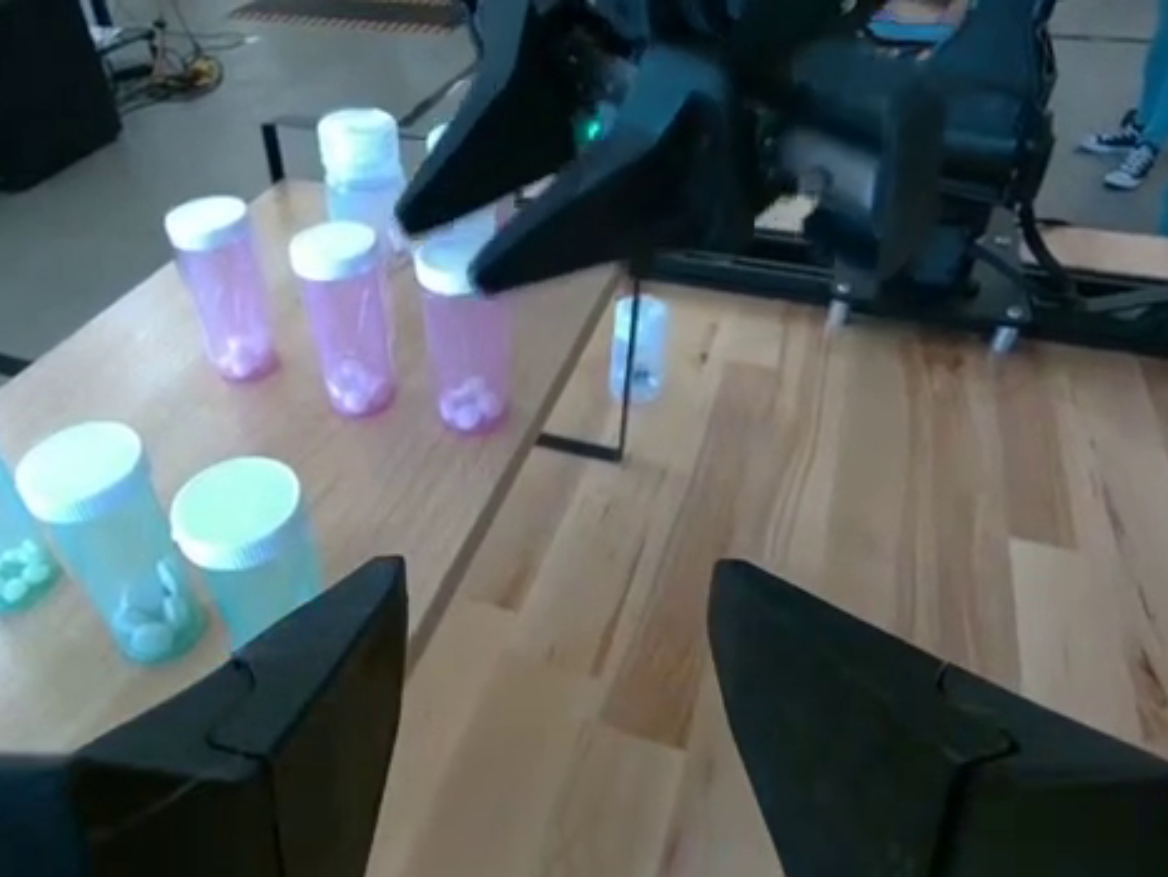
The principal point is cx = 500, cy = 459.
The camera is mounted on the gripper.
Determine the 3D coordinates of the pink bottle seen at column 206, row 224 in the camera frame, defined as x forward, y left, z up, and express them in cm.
(26.5, 9.6, 7.6)
